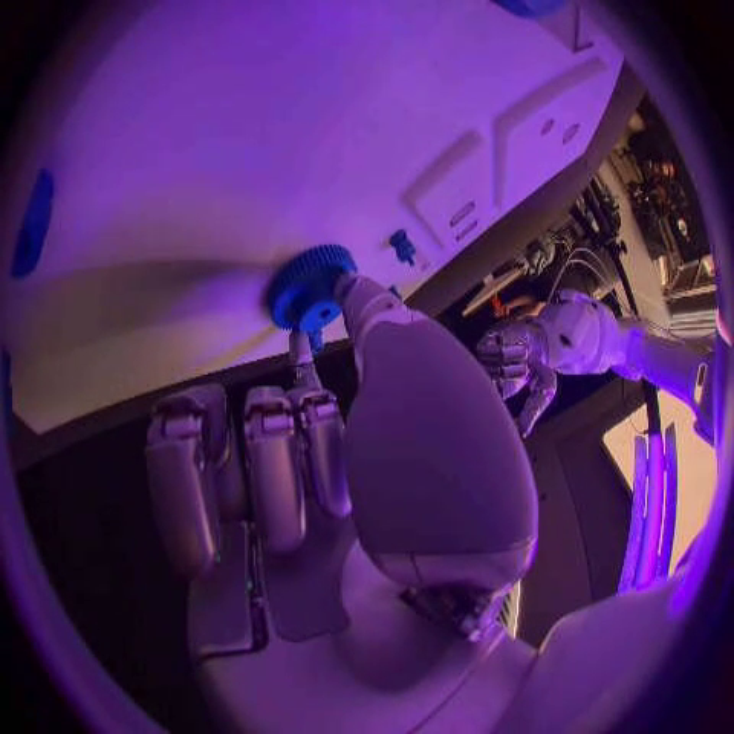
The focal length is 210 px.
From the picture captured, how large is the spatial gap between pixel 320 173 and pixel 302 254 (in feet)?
0.14

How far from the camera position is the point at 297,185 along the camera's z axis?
0.07 meters

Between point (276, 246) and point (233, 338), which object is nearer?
point (276, 246)

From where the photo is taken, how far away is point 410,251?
0.13 metres

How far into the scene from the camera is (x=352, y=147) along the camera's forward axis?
0.06m

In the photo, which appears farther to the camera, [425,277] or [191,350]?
[425,277]

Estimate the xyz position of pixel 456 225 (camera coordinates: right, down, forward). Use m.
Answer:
(0.079, -0.094, 0.144)

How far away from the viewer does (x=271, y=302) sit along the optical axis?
115mm

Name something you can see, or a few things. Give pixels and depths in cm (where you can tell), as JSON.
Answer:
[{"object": "knob", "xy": [312, 286], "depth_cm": 11.6}, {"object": "board", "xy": [230, 136]}]

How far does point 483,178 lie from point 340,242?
0.11 m

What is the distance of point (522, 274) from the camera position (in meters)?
1.17

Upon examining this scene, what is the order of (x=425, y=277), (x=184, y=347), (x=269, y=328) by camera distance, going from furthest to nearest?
(x=425, y=277), (x=269, y=328), (x=184, y=347)

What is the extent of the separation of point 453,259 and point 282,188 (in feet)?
0.80

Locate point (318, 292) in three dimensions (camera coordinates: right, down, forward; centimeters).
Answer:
(-2.5, -3.6, 11.9)

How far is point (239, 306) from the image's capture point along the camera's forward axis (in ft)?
0.35

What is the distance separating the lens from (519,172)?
10.9 cm

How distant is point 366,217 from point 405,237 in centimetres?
4.2

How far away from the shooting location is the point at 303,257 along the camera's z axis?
0.342 ft
